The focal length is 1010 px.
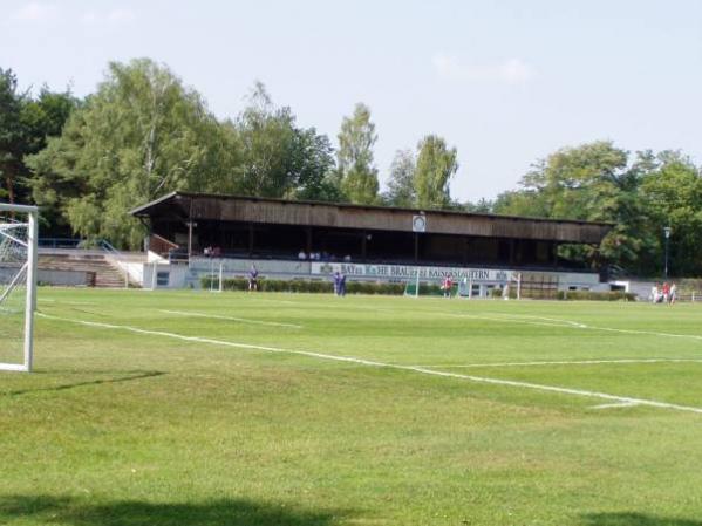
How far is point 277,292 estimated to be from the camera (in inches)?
2667

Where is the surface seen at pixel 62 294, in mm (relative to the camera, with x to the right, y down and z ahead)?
(-12445, 1367, 43788)

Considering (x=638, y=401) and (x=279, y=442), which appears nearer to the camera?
(x=279, y=442)

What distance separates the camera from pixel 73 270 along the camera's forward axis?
67.1 meters

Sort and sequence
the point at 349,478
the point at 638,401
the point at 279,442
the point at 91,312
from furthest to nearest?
the point at 91,312 > the point at 638,401 > the point at 279,442 > the point at 349,478

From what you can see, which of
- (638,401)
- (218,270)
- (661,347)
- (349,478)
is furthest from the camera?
(218,270)

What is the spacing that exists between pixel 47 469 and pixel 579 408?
7401mm

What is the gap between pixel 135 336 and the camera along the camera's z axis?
2142 cm

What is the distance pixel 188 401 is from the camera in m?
11.9

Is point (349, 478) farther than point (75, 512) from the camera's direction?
Yes

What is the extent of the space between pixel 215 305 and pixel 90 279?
29.4 meters

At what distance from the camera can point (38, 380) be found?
1285cm

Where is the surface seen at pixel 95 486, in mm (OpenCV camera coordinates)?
(-1947, 1706, 7732)

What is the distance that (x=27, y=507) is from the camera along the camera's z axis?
705 centimetres

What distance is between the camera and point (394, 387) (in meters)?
14.4

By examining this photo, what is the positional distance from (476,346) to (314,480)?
1506 centimetres

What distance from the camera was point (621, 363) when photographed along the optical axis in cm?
1968

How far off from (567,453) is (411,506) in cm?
293

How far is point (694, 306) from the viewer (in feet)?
230

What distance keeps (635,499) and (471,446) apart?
2.33m

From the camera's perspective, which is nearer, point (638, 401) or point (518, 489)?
point (518, 489)

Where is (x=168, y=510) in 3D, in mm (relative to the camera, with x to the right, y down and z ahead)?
(-1289, 1743, 7149)

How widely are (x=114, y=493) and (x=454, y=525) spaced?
2.54 meters
